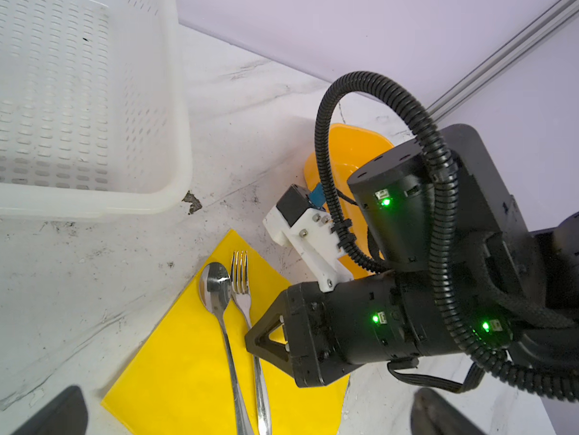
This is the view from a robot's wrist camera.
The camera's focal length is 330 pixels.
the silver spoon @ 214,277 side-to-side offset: left: 34 mm
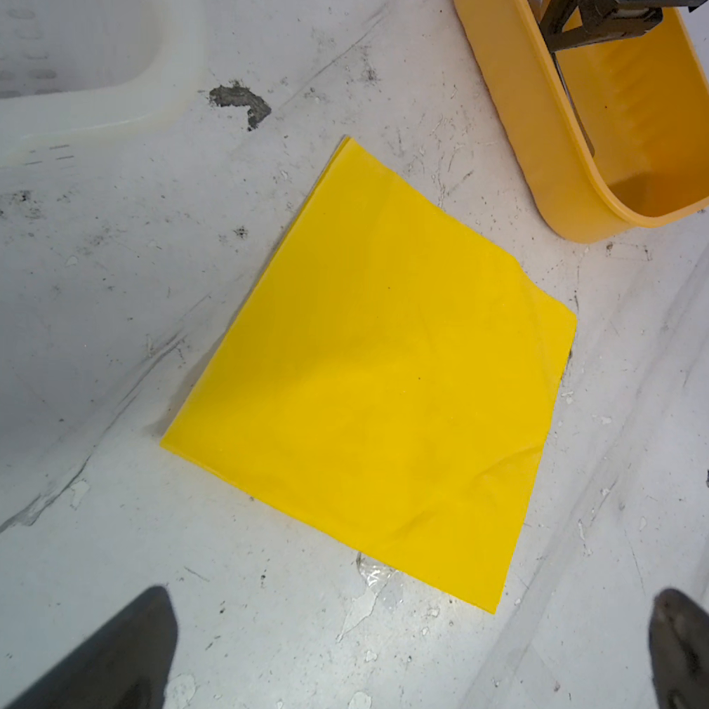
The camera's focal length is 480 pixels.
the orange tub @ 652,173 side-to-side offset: right: 206 mm
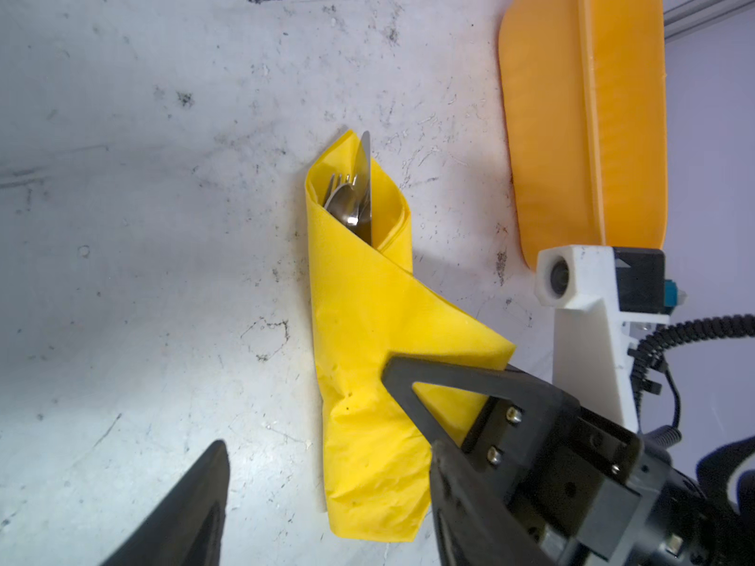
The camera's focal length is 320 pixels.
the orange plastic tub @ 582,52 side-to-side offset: right: 163 mm
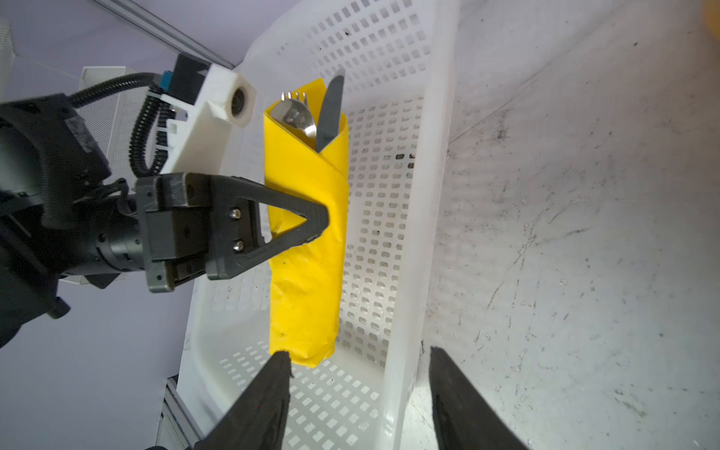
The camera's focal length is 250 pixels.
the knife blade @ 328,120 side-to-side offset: left: 17 mm
